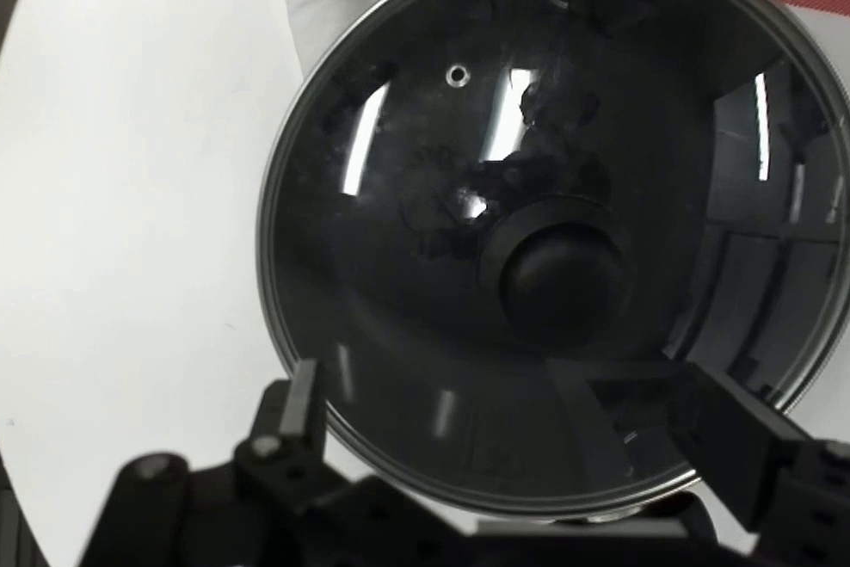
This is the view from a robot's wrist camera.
What gripper opening do I need for the black knob near x=565, y=274, in meters?
Answer:
0.043 m
